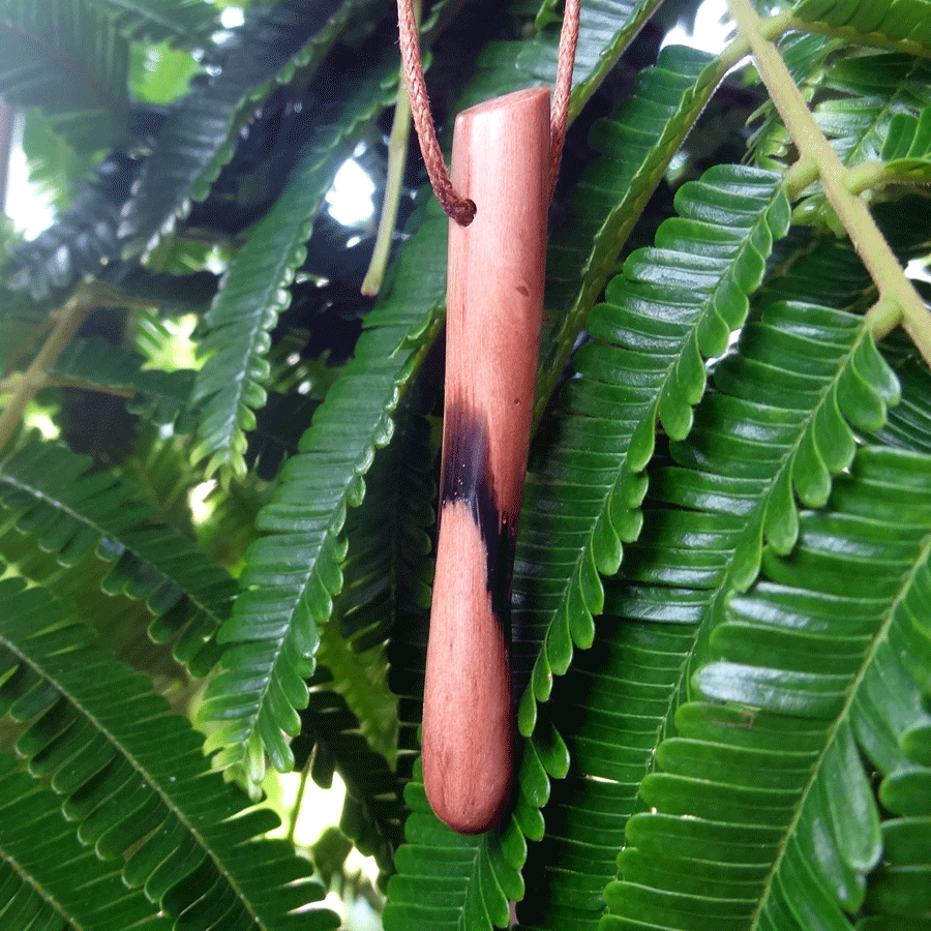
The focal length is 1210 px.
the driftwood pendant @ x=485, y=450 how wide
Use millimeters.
8 millimeters
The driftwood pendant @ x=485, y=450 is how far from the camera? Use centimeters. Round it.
12 centimeters
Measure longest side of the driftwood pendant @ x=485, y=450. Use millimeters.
71 millimeters
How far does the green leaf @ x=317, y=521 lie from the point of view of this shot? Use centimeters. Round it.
14 centimeters
